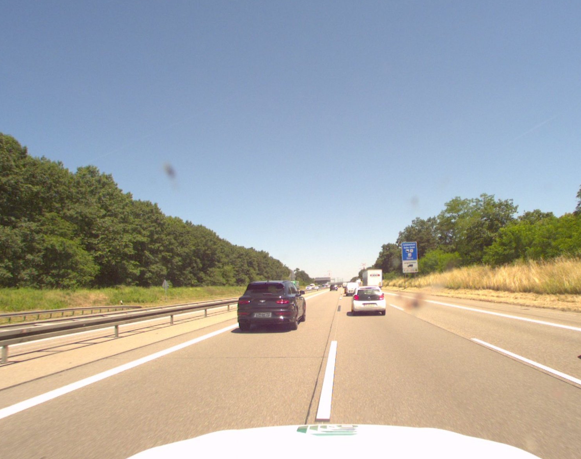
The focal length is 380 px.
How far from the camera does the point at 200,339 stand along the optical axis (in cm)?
1097

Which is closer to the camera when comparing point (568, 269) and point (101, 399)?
point (101, 399)

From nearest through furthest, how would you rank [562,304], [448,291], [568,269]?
[562,304] < [568,269] < [448,291]

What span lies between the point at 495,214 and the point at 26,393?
54.7 metres

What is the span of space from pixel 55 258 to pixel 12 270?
5.91 m

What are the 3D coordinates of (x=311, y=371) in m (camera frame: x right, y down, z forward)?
(0.39, 2.41, 6.24)

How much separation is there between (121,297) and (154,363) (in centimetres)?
4552

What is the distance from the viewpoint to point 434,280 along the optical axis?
5404 centimetres

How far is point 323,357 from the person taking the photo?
295 inches

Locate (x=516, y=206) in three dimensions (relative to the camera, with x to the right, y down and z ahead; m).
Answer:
(31.38, -3.08, 50.68)

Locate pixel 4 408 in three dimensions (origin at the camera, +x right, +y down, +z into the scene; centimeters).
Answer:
(-367, 230, 497)

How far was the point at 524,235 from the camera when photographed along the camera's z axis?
34.6 metres

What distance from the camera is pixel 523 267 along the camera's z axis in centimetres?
3017

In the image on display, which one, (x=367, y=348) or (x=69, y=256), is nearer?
(x=367, y=348)

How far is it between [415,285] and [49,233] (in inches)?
2231

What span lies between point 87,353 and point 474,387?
28.1 feet

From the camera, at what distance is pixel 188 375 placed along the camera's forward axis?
251 inches

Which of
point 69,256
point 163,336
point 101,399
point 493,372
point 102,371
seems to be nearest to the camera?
point 101,399

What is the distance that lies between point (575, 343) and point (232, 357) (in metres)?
7.87

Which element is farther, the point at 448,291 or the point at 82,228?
the point at 82,228

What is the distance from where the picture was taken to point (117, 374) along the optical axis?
6.70m

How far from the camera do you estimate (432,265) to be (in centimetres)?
6588

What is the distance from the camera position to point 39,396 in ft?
18.0
